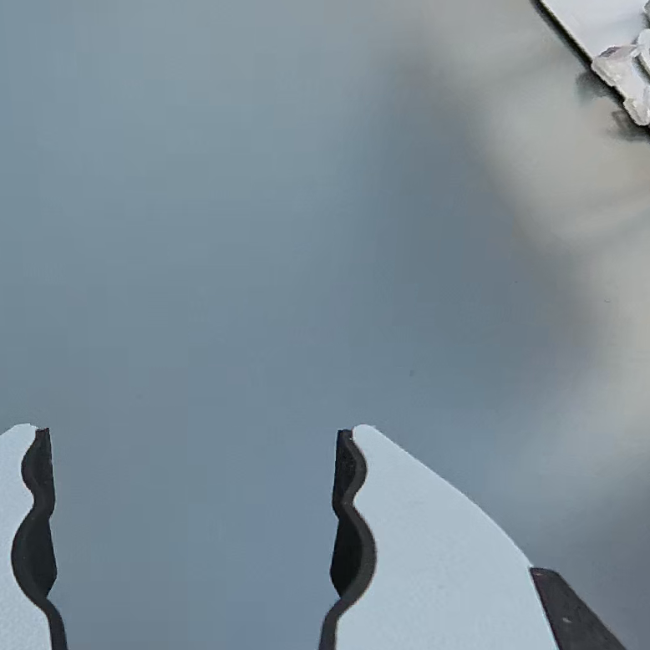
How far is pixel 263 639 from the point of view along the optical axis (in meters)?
0.217

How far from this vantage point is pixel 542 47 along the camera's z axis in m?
0.554

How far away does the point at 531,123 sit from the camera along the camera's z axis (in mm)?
492

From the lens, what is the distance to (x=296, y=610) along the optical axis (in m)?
0.230

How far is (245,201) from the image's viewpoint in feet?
1.101

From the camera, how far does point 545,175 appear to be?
18.37 inches

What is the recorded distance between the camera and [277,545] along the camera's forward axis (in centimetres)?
24.1

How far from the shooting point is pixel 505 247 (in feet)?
1.334

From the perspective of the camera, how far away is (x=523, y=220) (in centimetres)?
43.0
